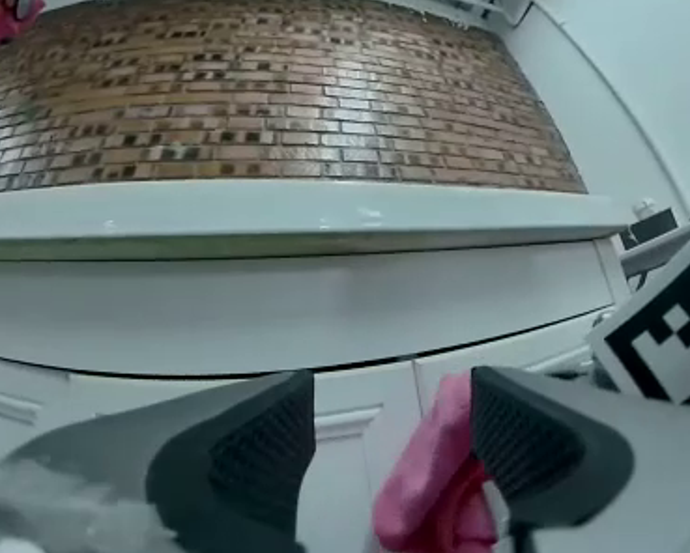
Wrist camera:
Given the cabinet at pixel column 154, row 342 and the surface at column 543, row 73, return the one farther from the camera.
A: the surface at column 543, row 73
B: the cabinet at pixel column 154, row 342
A
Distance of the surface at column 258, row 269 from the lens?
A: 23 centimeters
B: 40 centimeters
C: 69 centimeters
A
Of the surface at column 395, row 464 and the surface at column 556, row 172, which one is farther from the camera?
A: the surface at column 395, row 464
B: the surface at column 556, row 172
B
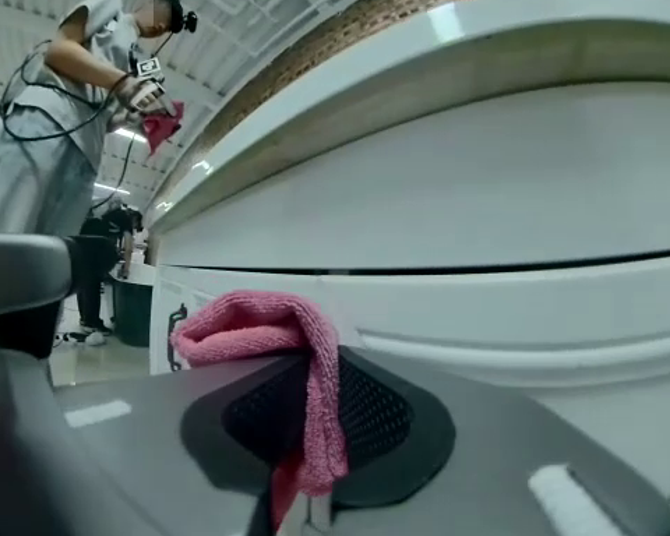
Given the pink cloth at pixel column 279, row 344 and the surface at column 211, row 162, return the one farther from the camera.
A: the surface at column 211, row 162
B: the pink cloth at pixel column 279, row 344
A
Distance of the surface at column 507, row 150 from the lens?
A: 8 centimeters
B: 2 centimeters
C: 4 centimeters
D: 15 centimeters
A
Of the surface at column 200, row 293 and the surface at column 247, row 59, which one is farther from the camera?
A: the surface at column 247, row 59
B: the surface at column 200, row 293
A
